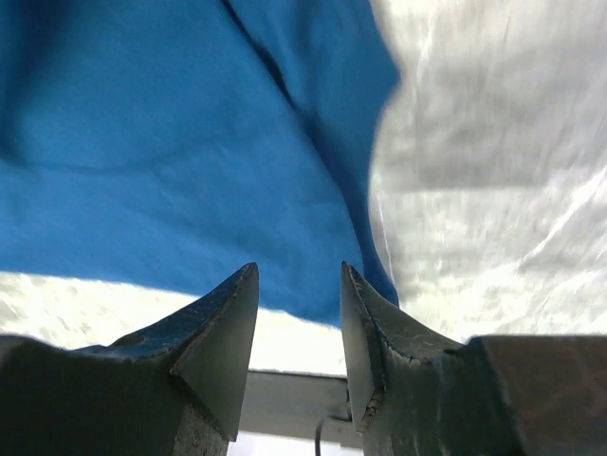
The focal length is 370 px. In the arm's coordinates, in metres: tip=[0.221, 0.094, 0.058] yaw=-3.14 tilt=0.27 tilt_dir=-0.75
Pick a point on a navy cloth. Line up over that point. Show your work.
Navy cloth: pixel (186, 140)
Going straight down, the gripper lands at: (317, 211)
Error right in the picture ≈ -0.062 m
Error up in the picture ≈ 0.032 m
Picture right, in the arm's axes = (cos(yaw), sin(yaw)) = (cos(-3.14), sin(-3.14)) = (-1.000, -0.002)
Picture up, in the arm's axes = (-sin(yaw), cos(yaw)) = (0.002, -1.000)
Move = error right × picture right + error up × picture up = -0.062 × (-1.000, -0.002) + 0.032 × (0.002, -1.000) = (0.062, -0.032) m
Target = tip + move = (0.221, 0.094) + (0.062, -0.032) = (0.283, 0.062) m
Distance to move = √(0.062² + (-0.032)²) = 0.070 m
Lined up already (within 0.02 m)? 0.070 ≥ 0.02, so no
